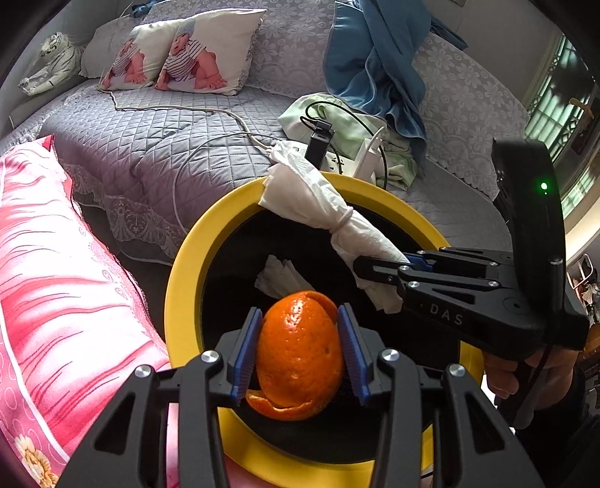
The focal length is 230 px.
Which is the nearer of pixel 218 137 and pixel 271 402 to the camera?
pixel 271 402

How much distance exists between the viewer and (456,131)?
568 mm

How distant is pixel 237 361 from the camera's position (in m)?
0.077

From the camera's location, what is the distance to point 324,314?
110mm

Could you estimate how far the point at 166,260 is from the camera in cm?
49.1

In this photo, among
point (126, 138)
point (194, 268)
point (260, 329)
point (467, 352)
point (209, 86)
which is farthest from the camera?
point (209, 86)

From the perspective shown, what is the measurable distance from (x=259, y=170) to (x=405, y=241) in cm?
25.0

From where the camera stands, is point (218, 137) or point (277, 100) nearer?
point (218, 137)

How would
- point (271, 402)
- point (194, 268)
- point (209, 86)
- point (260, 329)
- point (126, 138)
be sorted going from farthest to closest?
point (209, 86), point (126, 138), point (194, 268), point (260, 329), point (271, 402)

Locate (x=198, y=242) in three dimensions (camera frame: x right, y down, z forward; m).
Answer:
(-0.067, -0.009, 0.143)

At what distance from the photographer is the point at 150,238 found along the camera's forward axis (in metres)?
0.452

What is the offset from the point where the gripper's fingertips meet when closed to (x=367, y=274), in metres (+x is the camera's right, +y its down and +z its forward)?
(0.052, -0.020, 0.040)

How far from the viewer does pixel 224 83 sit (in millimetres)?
568

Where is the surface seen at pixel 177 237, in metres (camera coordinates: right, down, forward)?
(-0.246, -0.036, 0.415)

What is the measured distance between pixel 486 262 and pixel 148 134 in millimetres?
590

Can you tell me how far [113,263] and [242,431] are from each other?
22.7 cm

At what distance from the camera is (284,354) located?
93 millimetres

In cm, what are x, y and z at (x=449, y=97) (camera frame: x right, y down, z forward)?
(49.7, -52.6, 50.9)

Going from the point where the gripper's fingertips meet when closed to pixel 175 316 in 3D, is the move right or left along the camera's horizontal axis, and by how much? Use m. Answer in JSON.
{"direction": "left", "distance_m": 0.069}

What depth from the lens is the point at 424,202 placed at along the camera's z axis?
1.481 ft

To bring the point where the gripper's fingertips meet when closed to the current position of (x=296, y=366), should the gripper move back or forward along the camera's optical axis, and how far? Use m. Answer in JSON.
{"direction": "back", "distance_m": 0.042}

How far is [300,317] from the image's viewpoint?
0.104 meters

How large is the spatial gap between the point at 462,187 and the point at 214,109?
31.35 inches

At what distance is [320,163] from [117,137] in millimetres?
459

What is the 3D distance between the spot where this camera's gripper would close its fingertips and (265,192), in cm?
10.2

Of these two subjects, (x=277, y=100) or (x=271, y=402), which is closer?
(x=271, y=402)

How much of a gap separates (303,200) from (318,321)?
0.098 meters
